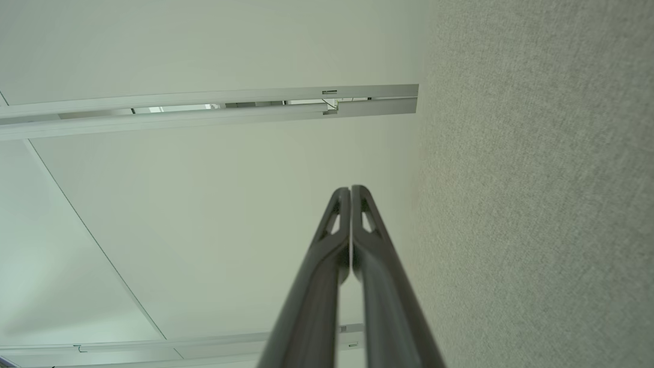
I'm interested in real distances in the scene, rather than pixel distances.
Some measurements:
As the crow flies, point (x=392, y=133) to point (x=152, y=295) is 1.045 m.
Comparing point (x=265, y=225) with point (x=234, y=51), the object at greater depth is point (x=265, y=225).
In this photo, of point (x=364, y=168) and point (x=152, y=295), the more distant one is point (x=152, y=295).
Given point (x=208, y=247) and point (x=221, y=320), the farther one from the lens is point (x=221, y=320).
Point (x=392, y=133) lies at roughly 0.773 m from the camera.
